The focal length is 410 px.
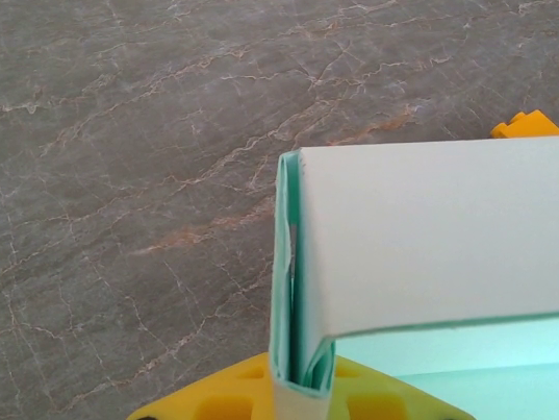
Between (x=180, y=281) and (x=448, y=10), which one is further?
(x=448, y=10)

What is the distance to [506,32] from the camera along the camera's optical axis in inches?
11.19

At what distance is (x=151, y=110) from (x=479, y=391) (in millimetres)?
215

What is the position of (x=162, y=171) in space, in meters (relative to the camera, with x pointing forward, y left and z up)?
(0.222, 0.062, 0.020)

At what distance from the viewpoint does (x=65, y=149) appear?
0.745 ft

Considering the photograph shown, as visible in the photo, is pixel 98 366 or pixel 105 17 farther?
pixel 105 17

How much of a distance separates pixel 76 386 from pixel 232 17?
239 millimetres

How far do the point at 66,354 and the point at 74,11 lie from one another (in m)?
0.224

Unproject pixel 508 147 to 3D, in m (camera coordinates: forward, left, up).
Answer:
(0.066, -0.038, 0.010)

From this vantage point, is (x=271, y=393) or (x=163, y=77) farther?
(x=163, y=77)

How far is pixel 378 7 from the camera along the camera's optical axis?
0.292 metres

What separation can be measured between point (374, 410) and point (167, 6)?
11.49 inches

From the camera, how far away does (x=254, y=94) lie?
25.0 cm

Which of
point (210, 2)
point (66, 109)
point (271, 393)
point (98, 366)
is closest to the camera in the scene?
point (271, 393)

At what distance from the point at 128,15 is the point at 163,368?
23.0cm

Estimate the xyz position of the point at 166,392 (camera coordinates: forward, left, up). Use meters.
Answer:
(0.170, 0.048, -0.077)

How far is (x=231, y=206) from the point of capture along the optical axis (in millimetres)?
213

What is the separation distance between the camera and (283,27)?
278 millimetres

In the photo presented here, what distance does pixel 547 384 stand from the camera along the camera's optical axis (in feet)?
0.469

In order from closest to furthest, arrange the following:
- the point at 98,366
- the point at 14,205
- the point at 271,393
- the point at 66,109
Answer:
the point at 271,393
the point at 98,366
the point at 14,205
the point at 66,109

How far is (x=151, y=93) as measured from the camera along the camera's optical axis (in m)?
0.248

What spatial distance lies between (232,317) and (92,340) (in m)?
0.062

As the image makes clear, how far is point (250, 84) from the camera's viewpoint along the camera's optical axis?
9.97 inches
